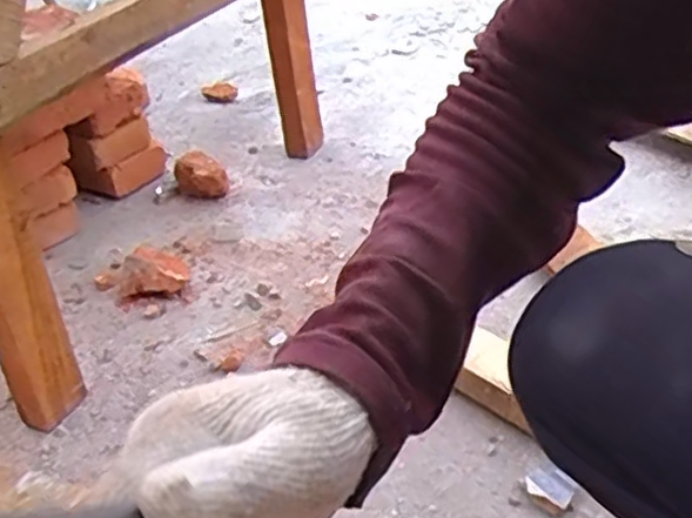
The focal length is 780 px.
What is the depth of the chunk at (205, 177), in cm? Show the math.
Edges: (173, 175), (228, 175)
Real size ≈ 7.6 cm
Apparent size = 228 - 173 = 55 px
Distance from the camera = focal length · real size / apparent size = 780 · 7.6 / 55 = 107.8 cm
